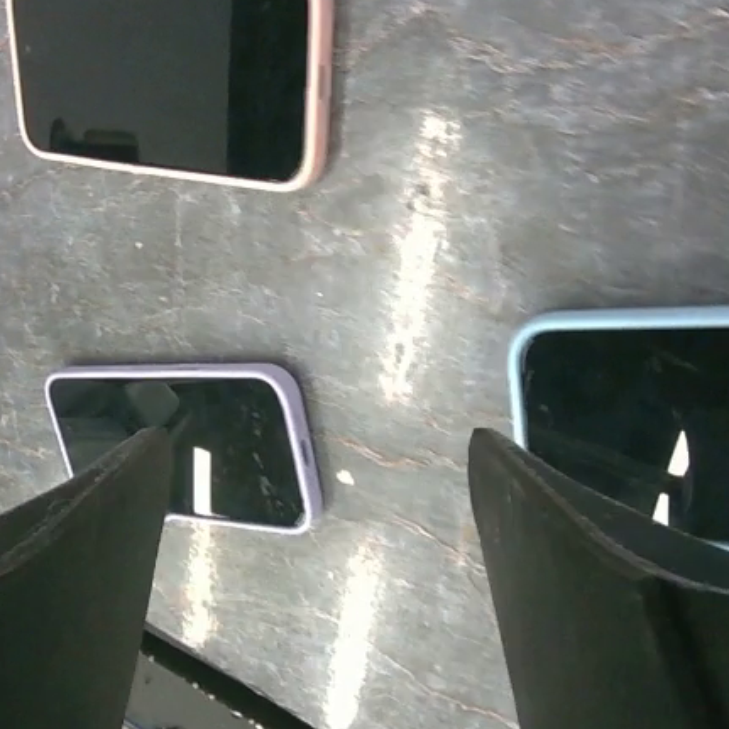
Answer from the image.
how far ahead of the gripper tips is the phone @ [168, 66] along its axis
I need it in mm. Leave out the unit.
160
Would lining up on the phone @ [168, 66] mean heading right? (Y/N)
N.
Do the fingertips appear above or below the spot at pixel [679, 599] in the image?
Above.
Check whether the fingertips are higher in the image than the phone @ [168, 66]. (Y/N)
N.
